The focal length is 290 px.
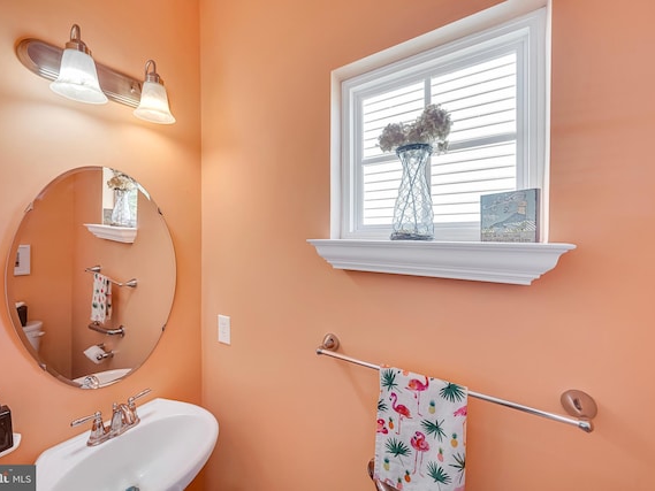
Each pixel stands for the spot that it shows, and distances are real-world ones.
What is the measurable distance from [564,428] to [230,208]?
133cm

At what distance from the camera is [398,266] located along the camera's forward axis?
83cm

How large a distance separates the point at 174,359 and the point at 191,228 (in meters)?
0.62

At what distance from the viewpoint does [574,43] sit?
2.14 feet

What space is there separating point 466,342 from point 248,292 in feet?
2.85

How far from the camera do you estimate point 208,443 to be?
3.36 feet

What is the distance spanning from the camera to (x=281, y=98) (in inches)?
44.3

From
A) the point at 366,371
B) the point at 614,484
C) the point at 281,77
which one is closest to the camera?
the point at 614,484

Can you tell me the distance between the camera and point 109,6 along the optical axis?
3.57 feet

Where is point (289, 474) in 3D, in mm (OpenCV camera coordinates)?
(-151, 908, 1129)

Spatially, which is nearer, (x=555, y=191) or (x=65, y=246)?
(x=555, y=191)

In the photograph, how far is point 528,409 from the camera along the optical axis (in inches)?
25.6

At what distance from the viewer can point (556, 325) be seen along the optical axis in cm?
68

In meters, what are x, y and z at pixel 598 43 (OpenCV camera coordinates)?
(0.59, -0.45, 0.63)

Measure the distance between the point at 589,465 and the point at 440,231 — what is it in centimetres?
63

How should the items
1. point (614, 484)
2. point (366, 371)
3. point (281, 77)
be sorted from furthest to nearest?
point (281, 77) > point (366, 371) > point (614, 484)

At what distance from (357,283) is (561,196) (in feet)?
1.91

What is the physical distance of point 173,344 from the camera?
132 centimetres

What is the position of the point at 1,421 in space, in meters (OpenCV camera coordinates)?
(-0.93, 0.50, 0.80)

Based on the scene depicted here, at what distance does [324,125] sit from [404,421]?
0.96 m

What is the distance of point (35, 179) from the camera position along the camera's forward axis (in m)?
0.92

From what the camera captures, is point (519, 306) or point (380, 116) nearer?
point (519, 306)

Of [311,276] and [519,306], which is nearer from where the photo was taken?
[519,306]
